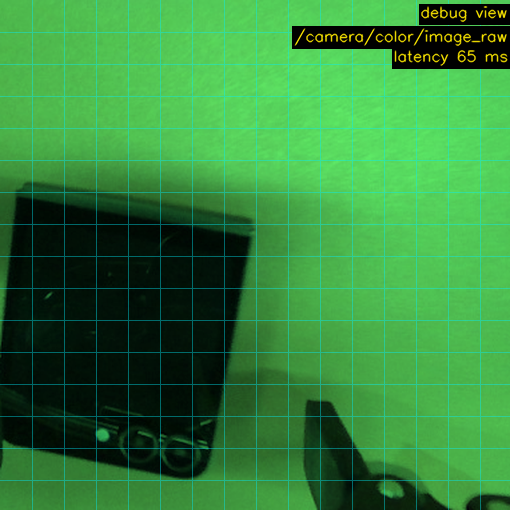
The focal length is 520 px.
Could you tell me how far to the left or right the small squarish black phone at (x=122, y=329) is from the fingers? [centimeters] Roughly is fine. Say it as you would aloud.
Left one centimetre.
